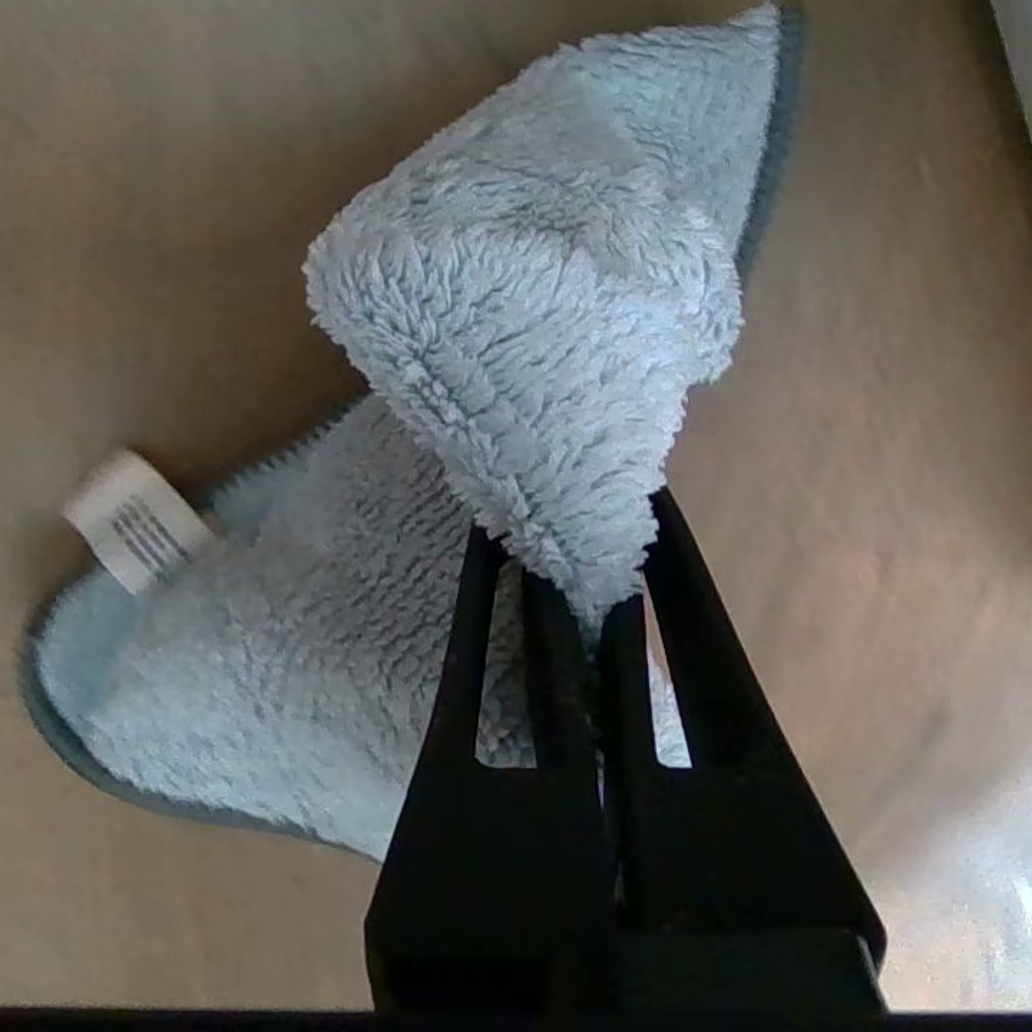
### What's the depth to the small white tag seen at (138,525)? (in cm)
19.2 cm

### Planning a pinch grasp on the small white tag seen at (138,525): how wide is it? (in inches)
1.0 in

